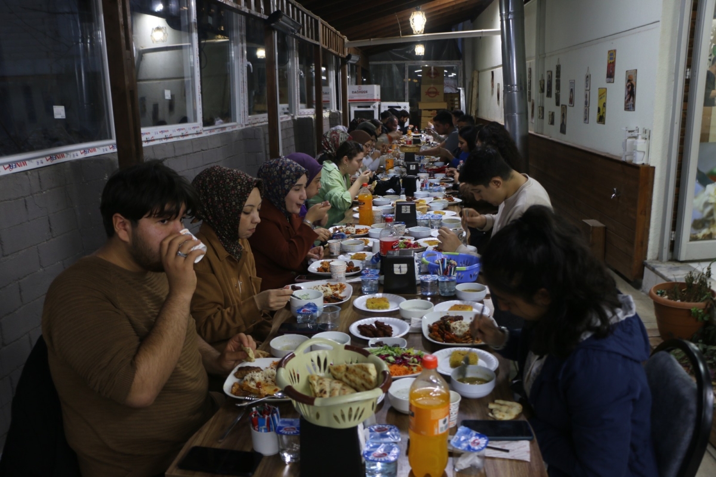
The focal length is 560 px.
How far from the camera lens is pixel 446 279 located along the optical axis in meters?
2.63

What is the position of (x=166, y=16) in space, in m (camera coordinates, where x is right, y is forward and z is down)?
(-1.63, 4.82, -1.90)

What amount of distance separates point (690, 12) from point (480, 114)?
11.7 meters

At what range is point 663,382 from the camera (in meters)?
1.68

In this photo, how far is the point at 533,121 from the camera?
950cm

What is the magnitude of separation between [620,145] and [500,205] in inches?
110

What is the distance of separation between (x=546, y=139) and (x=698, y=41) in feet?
12.6

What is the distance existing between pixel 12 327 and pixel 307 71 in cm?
882

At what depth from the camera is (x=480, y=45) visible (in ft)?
51.5

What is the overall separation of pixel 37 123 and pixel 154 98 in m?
1.65

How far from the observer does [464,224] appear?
3.87 meters

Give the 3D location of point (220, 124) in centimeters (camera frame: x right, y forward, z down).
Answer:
(-143, 587, -118)

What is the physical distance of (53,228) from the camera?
9.62 ft

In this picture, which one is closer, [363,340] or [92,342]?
[92,342]

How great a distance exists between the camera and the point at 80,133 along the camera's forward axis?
3.38m

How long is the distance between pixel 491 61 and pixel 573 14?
6.63 metres

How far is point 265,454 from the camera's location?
149cm

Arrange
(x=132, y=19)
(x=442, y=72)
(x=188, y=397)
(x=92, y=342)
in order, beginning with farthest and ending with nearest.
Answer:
1. (x=442, y=72)
2. (x=132, y=19)
3. (x=188, y=397)
4. (x=92, y=342)

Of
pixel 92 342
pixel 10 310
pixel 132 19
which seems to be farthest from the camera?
pixel 132 19

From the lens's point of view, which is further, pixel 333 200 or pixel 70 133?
pixel 333 200

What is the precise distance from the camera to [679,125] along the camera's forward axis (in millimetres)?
4684

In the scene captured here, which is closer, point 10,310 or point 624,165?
point 10,310

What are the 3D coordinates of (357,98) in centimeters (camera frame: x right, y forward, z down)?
(-1, 1334, -331)
